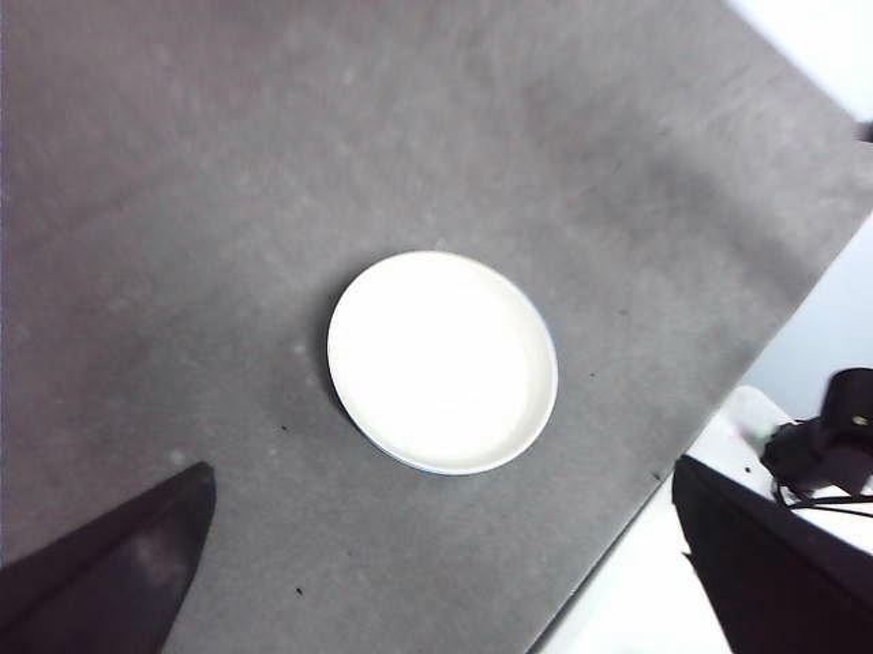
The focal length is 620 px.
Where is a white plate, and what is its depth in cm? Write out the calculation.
Position in the image: (441, 350)
Endpoints: (343, 296), (540, 428)
Apparent span = √((540 - 343)² + (428 - 296)²) = 237 px
Actual span ≈ 20.2 cm
Distance = focal length · actual span / apparent span = 620 · 20.2 / 237 = 52.8 cm
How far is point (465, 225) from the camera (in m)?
0.624
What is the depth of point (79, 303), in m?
0.499
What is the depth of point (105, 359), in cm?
48.6
